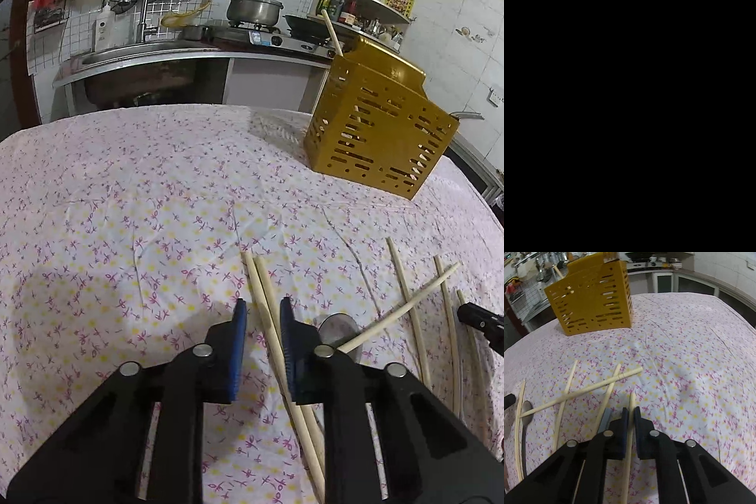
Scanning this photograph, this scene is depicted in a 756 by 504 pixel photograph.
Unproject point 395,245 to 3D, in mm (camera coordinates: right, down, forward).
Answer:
(137, -6, 201)

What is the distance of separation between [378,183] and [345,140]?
3.04 inches

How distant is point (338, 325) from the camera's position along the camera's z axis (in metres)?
0.147

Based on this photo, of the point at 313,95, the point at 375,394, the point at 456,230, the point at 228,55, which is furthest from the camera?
the point at 313,95

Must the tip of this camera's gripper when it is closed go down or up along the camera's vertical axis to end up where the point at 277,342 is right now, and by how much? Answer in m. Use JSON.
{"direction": "down", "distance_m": 0.022}

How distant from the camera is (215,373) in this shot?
6.6 cm

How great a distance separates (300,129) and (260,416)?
1.086 ft

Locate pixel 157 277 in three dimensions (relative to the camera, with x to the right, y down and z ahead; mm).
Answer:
(-60, 16, 144)

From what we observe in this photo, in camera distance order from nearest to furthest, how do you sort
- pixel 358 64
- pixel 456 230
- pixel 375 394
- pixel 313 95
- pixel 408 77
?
pixel 375 394 < pixel 358 64 < pixel 408 77 < pixel 456 230 < pixel 313 95

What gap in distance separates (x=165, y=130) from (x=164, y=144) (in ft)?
0.118

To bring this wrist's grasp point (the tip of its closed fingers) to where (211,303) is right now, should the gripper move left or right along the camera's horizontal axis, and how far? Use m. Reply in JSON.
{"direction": "left", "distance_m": 0.030}

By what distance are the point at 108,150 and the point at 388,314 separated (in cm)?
30.9

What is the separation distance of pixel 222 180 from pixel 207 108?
173 millimetres

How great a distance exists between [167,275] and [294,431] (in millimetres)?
123

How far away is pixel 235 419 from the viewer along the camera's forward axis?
10.6cm

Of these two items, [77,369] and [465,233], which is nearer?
[77,369]

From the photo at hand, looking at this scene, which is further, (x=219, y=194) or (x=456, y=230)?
(x=456, y=230)

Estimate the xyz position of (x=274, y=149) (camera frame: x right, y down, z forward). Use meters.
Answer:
(0.025, -0.117, 0.255)

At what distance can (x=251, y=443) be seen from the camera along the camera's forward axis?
0.326 feet

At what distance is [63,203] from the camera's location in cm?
16.0

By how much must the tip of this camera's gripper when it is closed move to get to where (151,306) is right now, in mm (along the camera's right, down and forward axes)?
(-66, 1, 2)

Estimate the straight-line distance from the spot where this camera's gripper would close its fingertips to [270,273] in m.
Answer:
0.037

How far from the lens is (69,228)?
14.8cm

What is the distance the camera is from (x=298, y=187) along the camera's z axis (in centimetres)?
22.3

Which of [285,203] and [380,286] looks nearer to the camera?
[380,286]

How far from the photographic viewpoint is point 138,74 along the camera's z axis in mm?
579

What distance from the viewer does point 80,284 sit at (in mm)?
129
